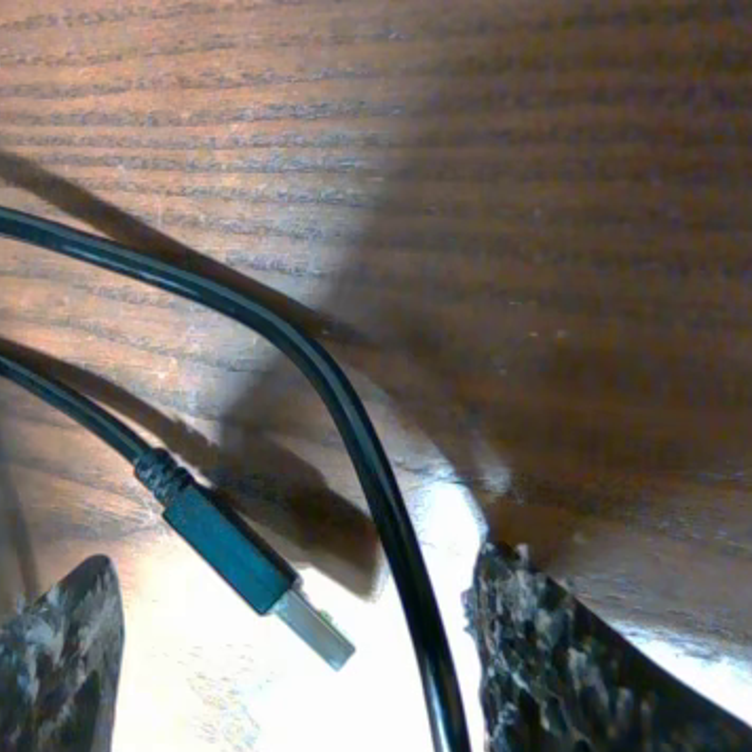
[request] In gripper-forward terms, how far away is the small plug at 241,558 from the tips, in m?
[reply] Around 0.010 meters
